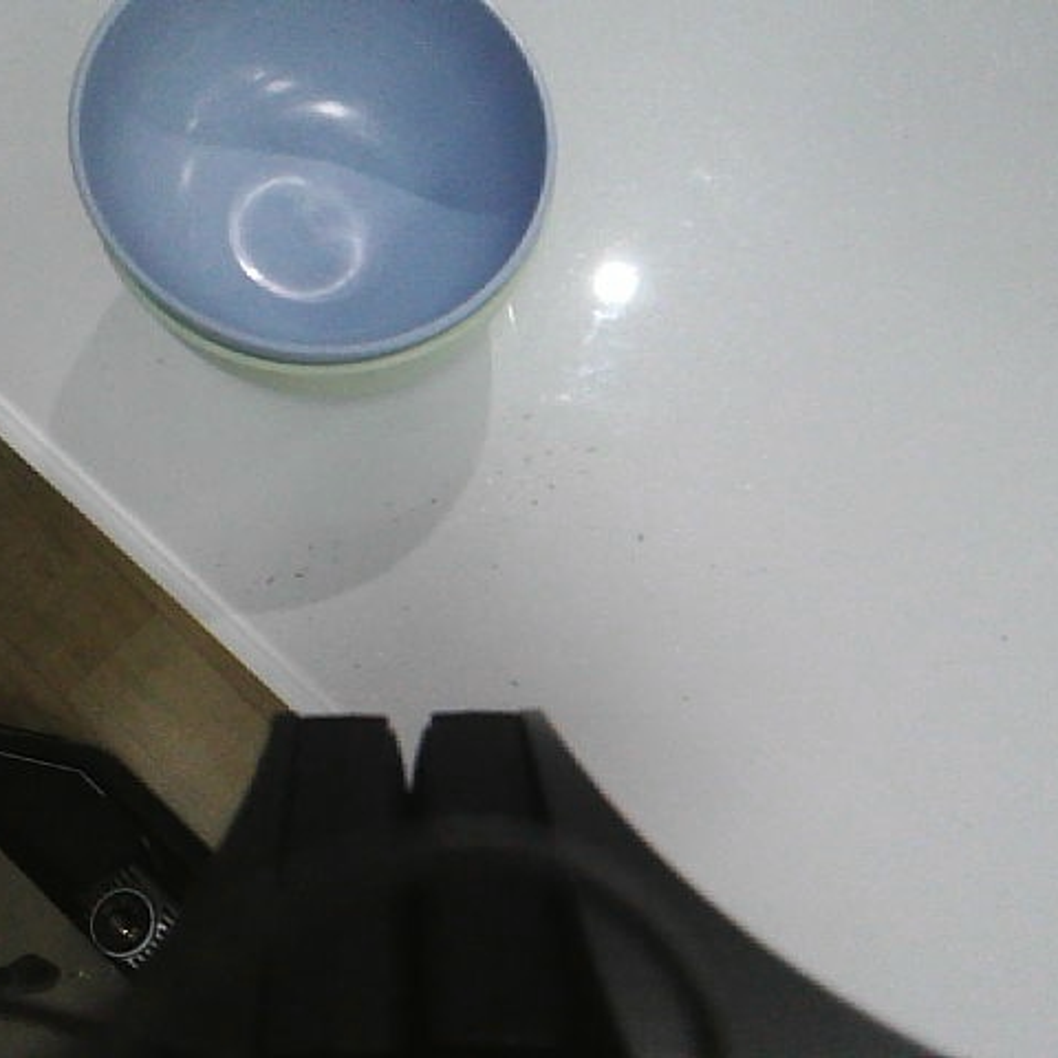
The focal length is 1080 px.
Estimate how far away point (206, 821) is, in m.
1.047
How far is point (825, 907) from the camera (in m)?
0.304
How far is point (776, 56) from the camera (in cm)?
40.5
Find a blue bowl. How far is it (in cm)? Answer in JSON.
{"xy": [316, 177], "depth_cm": 36.7}
